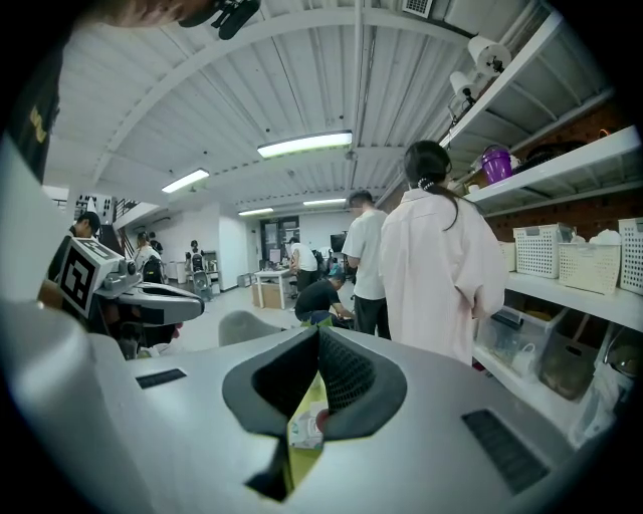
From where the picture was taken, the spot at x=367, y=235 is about 1.04 m away.
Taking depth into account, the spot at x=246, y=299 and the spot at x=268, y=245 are 2.03 m apart.
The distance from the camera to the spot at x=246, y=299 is 3.48 m.
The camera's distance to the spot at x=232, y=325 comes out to 0.88 m.
